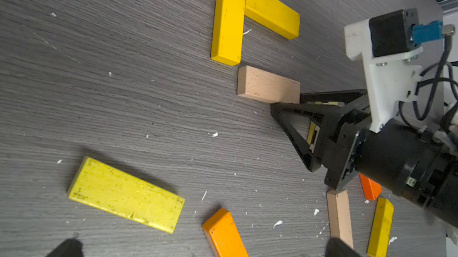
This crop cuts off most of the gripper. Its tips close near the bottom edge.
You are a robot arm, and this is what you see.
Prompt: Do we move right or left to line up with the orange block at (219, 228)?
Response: The orange block at (219, 228)? right.

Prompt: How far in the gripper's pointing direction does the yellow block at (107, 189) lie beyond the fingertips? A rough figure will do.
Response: Approximately 8 cm.

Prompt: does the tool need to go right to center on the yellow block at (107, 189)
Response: No.

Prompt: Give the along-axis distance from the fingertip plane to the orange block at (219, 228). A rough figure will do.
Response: About 10 cm along the axis.

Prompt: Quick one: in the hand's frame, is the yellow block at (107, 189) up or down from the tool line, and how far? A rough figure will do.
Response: Go 4 cm down.

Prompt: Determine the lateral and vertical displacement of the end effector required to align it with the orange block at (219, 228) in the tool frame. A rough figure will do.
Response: Shift 2 cm right and 11 cm down.

